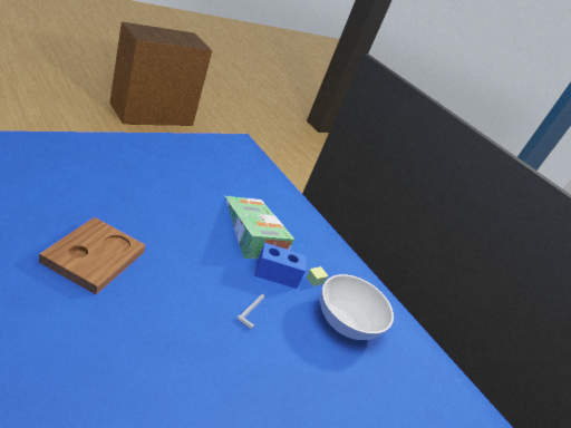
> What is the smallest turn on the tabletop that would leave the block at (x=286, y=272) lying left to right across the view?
3°
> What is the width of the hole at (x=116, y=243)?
4.1 cm
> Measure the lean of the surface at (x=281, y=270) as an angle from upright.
1°
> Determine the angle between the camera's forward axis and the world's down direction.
57°
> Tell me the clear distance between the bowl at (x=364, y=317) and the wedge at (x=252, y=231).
9.5 cm
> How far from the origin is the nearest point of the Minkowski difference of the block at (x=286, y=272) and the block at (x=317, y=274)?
1.6 cm
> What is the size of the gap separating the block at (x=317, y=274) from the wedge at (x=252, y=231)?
5.0 cm
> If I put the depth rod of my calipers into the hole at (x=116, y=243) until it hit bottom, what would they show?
0.6 cm
